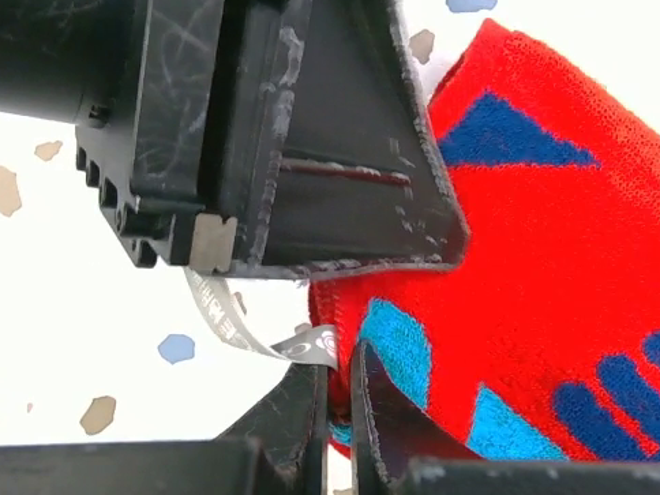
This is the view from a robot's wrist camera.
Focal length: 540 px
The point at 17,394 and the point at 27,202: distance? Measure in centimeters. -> 8.0 cm
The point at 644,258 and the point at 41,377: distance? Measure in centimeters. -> 22.7 cm
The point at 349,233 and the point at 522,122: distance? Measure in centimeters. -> 7.0 cm
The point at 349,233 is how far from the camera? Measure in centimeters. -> 13.4 cm
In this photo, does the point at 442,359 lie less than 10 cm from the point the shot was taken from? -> no
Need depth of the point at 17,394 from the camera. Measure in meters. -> 0.220 m
